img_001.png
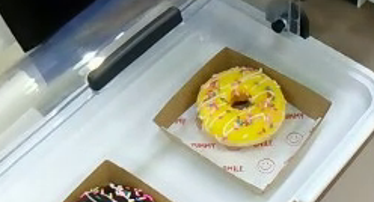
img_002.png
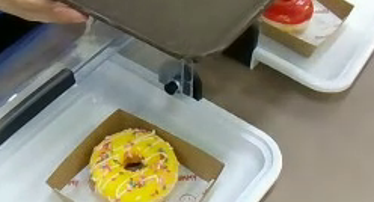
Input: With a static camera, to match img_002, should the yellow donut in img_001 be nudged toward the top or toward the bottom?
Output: toward the bottom
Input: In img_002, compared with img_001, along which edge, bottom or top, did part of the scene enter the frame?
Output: top
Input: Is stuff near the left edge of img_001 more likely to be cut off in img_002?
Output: yes
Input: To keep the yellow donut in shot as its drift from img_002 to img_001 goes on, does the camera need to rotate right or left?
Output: right
